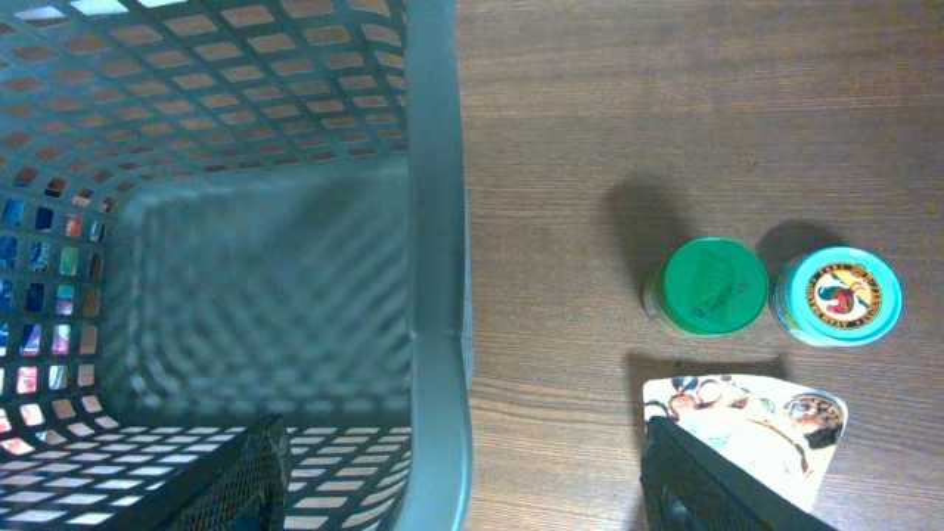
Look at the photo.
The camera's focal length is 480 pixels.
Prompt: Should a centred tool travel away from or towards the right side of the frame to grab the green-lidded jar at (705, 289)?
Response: towards

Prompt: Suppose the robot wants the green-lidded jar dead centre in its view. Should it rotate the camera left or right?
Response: right

